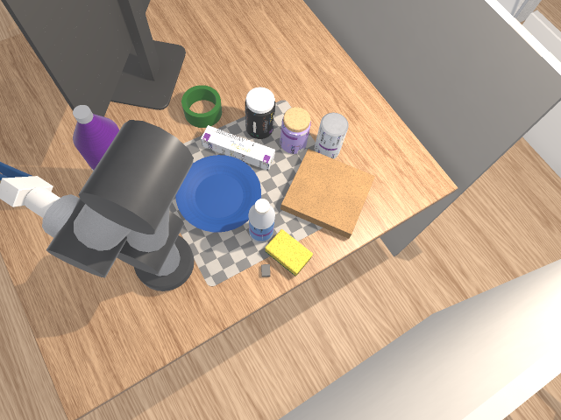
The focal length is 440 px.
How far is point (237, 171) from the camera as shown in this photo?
1.083 m

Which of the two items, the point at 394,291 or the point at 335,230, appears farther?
the point at 394,291

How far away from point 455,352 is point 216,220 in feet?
1.916

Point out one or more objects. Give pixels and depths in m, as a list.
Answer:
- sponge (288, 252): 0.991 m
- plate (218, 193): 1.065 m
- bottle (261, 221): 0.914 m
- monitor (100, 51): 0.905 m

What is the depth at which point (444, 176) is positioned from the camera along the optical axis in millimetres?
1125

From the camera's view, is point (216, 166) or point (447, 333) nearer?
point (447, 333)

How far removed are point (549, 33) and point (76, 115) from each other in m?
1.660

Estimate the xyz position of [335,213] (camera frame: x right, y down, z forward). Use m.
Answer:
(0.129, 0.007, 1.031)

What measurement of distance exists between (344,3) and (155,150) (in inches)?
35.36

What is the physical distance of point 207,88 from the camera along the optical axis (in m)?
1.130

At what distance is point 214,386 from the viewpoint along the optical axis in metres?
1.485

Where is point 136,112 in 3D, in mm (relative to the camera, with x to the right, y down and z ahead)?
(-378, -256, 1147)

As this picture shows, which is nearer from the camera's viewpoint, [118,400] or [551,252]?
[118,400]

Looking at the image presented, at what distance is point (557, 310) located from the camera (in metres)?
0.556

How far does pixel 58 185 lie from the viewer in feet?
3.465

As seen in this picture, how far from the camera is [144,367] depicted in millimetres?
911

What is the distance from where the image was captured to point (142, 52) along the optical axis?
1.079 meters

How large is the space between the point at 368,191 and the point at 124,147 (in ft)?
2.223
